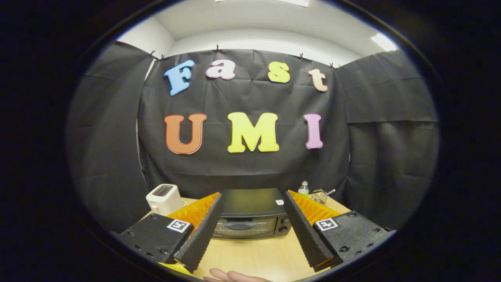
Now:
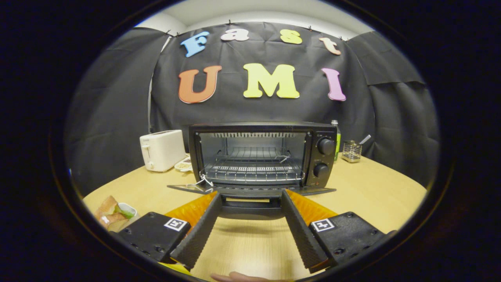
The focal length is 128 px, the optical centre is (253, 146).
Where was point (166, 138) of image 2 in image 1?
[170, 200]
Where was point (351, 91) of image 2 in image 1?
[329, 134]
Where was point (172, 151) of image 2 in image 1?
[174, 205]
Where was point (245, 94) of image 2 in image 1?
[229, 149]
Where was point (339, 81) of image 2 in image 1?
[320, 126]
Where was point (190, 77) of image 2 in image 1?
[176, 124]
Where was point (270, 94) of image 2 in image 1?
[252, 148]
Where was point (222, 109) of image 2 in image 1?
[209, 163]
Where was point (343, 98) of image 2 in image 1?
[320, 146]
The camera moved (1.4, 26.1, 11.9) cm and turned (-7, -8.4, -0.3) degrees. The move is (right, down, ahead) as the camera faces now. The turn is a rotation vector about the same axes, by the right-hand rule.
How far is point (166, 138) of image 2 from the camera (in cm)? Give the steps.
In image 1: (170, 200)
Lens distortion: too large to triangulate
Estimated depth ≈ 41.3 cm
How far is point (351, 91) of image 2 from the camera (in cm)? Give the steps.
In image 1: (329, 134)
Lens distortion: too large to triangulate
Estimated depth ≈ 66.1 cm
